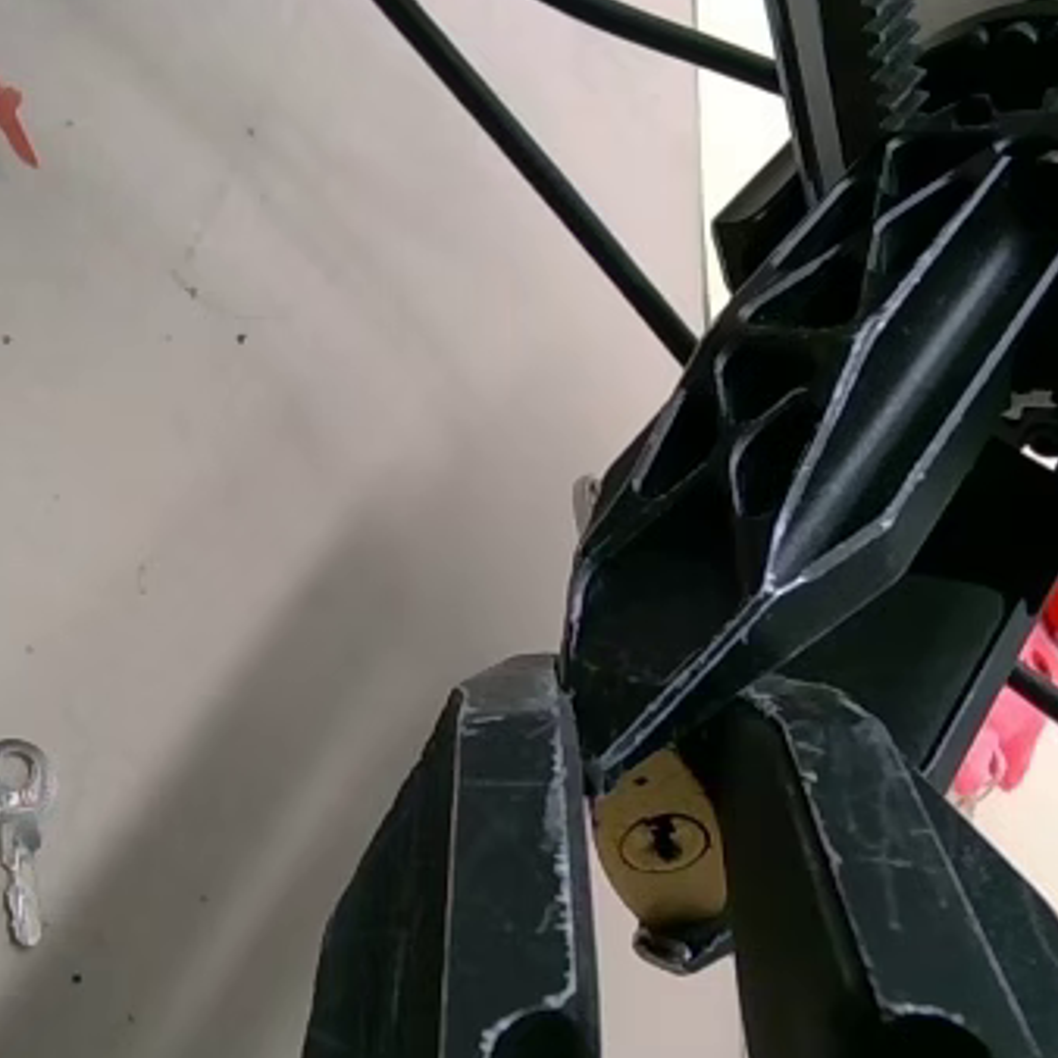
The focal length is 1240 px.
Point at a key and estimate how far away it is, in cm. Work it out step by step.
Pixel: (17, 824)
Edges: (12, 740), (12, 940)
Apparent size = 940 - 740 = 200 px
True size ≈ 2.6 cm
Depth = focal length * true size / apparent size = 1240 * 2.6 / 200 = 16.1 cm
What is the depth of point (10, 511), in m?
0.17
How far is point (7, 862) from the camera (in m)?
0.16
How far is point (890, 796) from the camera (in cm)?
7.7
